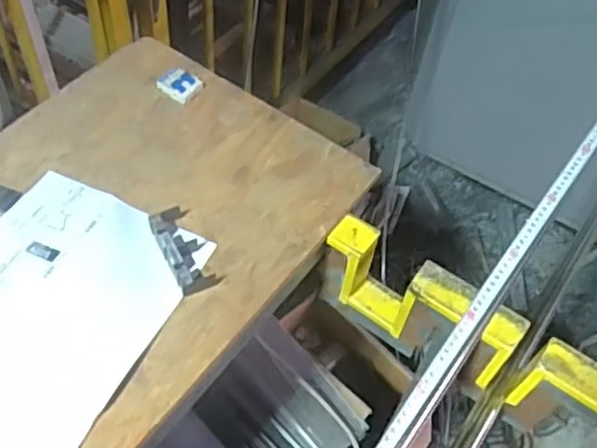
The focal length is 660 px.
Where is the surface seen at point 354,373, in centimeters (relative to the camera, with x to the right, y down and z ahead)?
(12.1, 32.0, 141.4)

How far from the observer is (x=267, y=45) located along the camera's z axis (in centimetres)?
170.0

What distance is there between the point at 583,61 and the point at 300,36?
750mm

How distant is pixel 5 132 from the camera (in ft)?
2.482

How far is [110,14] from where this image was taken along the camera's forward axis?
1129 millimetres

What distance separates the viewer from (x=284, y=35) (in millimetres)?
1728

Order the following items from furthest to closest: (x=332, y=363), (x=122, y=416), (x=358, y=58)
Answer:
(x=358, y=58), (x=332, y=363), (x=122, y=416)

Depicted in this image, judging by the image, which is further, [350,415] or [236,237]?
[350,415]

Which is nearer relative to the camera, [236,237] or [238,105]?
[236,237]

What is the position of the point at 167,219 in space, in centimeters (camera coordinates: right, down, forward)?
(-13.7, -0.5, 69.1)

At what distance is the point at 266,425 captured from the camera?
3.229 feet

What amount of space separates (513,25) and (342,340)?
2.565 ft

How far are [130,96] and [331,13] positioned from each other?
1230mm

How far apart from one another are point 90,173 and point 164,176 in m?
0.079

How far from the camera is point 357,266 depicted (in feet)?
2.399

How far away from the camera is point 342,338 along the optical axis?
4.715 feet

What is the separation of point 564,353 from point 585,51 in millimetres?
972

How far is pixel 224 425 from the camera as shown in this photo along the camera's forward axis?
96.2 cm

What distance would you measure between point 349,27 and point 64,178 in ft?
4.924

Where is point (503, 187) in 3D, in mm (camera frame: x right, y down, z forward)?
(509, -91, 1648)

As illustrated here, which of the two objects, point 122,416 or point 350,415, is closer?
point 122,416

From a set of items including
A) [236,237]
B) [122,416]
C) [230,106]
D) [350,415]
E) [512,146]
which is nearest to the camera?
[122,416]

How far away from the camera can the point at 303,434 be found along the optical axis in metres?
0.994
